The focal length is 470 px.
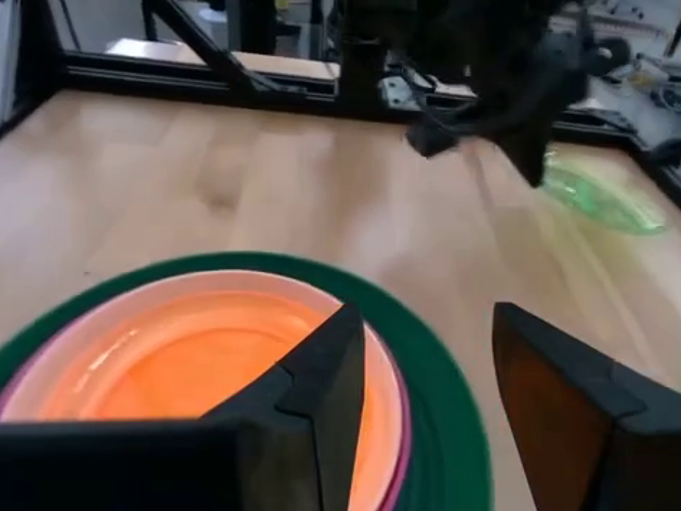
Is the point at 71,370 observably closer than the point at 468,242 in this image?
Yes

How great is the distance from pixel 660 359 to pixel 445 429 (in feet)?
0.66

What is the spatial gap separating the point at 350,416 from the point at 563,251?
0.39 m

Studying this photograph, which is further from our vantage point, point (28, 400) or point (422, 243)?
point (422, 243)

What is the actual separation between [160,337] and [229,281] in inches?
2.01

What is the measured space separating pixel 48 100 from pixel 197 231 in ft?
0.96

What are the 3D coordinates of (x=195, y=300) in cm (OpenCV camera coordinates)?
(-8.5, 2.6, 28.6)

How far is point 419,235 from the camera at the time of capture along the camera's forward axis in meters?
0.42

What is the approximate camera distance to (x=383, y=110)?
578 millimetres

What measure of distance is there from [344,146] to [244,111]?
0.13m

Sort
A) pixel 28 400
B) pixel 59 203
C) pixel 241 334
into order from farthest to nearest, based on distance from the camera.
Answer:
1. pixel 59 203
2. pixel 241 334
3. pixel 28 400

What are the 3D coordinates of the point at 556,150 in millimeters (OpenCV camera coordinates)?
(278, -135, 582)

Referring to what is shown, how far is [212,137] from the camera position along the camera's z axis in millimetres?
515

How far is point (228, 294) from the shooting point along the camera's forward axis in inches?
11.52

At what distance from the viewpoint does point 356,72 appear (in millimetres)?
551

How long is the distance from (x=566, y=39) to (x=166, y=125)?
405mm

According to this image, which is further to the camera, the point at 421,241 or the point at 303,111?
the point at 303,111

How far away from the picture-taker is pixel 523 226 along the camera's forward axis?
44.4 centimetres

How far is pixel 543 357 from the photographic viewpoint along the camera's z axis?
76mm

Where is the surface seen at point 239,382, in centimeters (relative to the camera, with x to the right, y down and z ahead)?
(-5.6, 7.1, 26.8)

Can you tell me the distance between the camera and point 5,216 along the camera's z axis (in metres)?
0.39

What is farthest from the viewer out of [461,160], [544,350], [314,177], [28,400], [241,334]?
[461,160]

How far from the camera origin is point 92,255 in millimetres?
362
